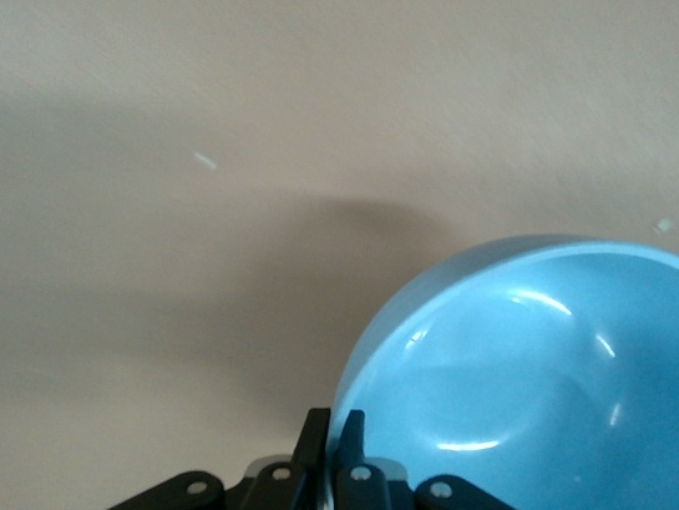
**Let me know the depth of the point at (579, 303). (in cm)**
17.4 centimeters.

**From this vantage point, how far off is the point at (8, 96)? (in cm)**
20.9 centimeters.

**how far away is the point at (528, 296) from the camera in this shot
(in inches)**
7.0 inches.

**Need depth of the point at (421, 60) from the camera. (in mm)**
213 millimeters.

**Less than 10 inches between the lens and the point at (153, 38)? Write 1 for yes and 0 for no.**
1

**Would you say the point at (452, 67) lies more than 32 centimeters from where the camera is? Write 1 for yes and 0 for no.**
0

